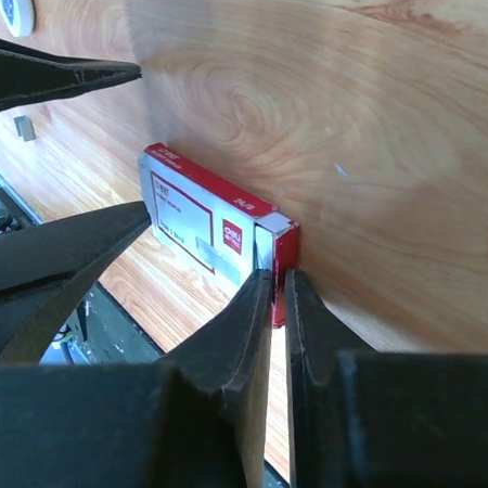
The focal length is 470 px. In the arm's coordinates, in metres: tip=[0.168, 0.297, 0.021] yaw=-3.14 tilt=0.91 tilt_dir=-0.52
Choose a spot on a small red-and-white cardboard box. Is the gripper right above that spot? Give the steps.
Small red-and-white cardboard box: at (226, 228)
Spot straight below the gripper: (284, 268)
Gap right in the picture ≈ -0.016 m
Gap up in the picture ≈ 0.012 m
Picture right, in the arm's axes = (cos(yaw), sin(yaw)) = (cos(-3.14), sin(-3.14)) = (-1.000, -0.002)
Picture up, in the arm's axes = (-sin(yaw), cos(yaw)) = (0.002, -1.000)
Move = gap right × picture right + gap up × picture up = -0.016 × (-1.000, -0.002) + 0.012 × (0.002, -1.000) = (0.016, -0.012) m
Goal = tip + move = (0.168, 0.297) + (0.016, -0.012) = (0.184, 0.285) m
Distance to move = √(0.016² + (-0.012)²) = 0.02000 m
Lined up (within 0.02 m)? 0.02000 ≥ 0.02, so no
